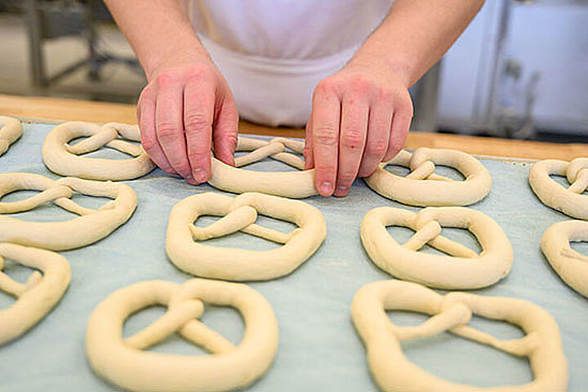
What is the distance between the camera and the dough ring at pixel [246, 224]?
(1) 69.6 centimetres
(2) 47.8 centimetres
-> 1
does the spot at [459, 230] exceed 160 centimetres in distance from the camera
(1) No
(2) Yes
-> 1
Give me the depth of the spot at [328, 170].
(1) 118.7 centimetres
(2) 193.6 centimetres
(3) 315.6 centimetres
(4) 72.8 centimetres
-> 4
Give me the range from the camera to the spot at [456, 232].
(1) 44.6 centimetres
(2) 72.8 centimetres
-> 2
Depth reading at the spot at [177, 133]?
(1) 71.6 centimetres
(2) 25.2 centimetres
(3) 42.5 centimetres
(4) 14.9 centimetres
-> 1
